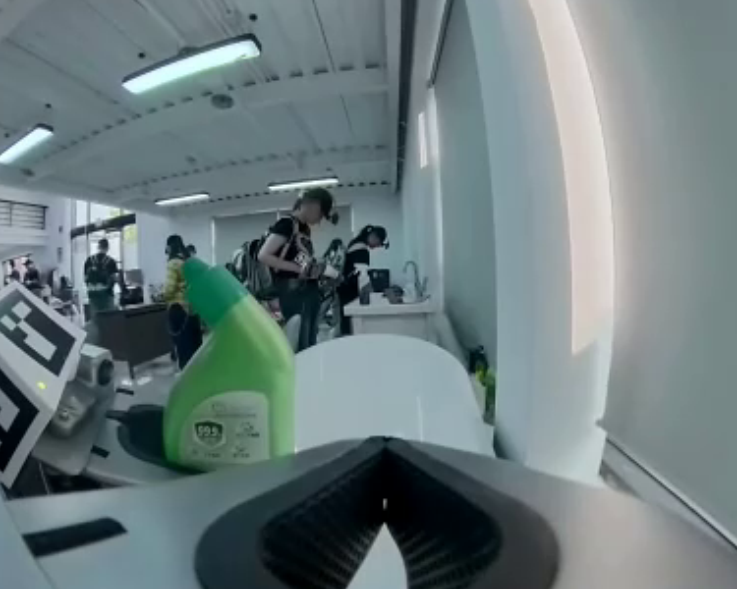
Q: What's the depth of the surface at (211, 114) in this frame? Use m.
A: 2.49
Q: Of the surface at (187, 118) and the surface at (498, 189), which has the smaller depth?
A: surface at (498, 189)
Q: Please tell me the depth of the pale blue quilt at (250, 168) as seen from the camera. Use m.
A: can't see any pale blue quilt
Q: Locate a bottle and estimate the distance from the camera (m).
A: (228, 379), 0.15 m
